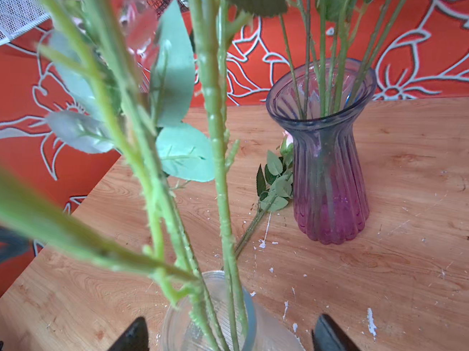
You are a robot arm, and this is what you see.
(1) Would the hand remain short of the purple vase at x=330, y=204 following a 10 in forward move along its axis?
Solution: no
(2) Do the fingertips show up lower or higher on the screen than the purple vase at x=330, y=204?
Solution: In the frame, the fingertips appear lower than the purple vase at x=330, y=204.
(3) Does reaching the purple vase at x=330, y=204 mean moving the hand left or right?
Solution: Hmm, right.
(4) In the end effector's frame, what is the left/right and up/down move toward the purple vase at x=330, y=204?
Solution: It's 5.0 in right and 2.5 in down.
